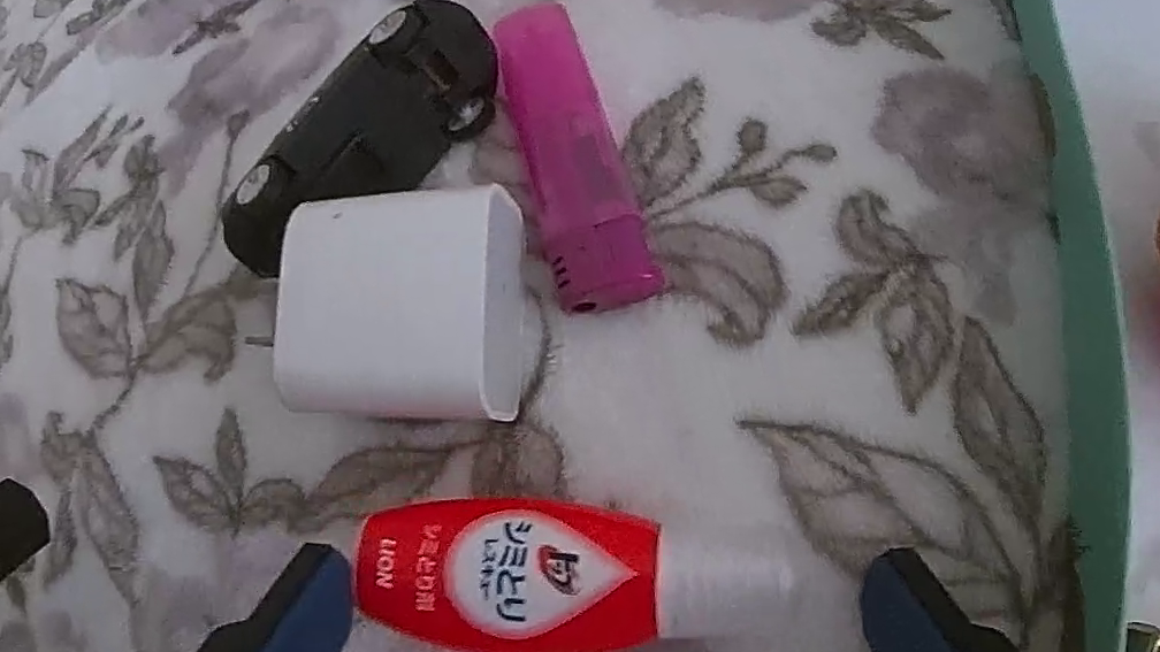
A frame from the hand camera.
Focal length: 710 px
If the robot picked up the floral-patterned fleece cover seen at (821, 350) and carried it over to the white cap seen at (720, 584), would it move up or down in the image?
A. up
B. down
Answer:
B.
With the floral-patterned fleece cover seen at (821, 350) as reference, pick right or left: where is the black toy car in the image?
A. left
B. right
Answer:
A.
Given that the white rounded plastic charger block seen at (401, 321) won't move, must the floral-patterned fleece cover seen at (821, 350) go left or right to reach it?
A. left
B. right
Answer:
A.
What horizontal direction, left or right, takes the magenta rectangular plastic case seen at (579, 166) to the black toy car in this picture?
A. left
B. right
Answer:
A.
